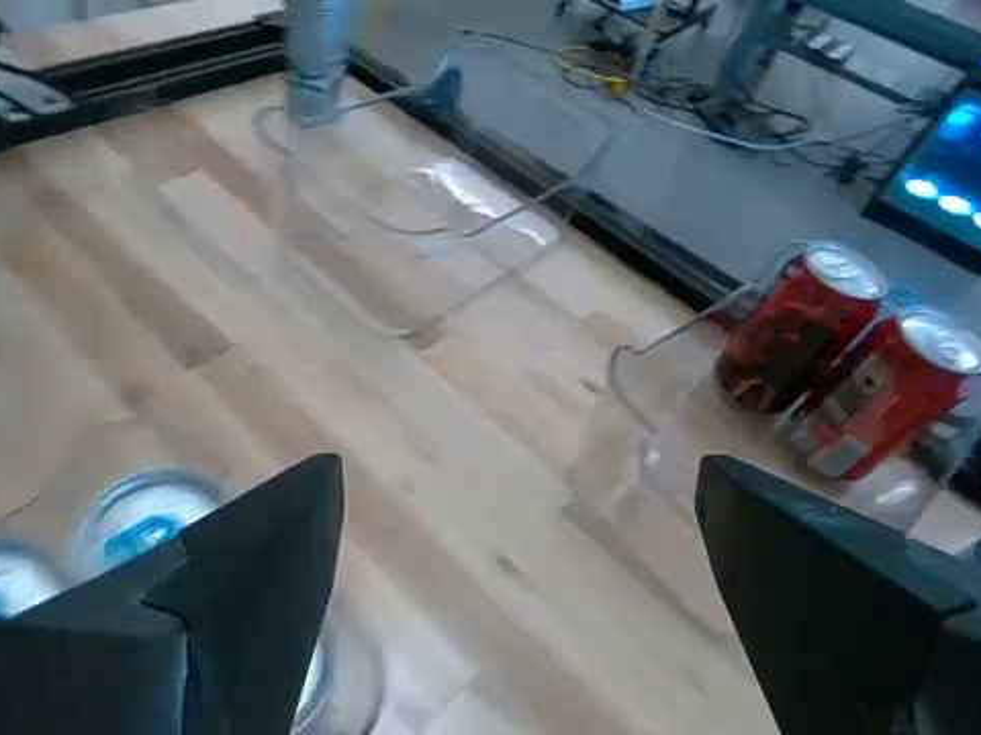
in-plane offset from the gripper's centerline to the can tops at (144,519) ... left: 11.9 cm, down: 7.3 cm
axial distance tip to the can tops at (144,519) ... 9.8 cm
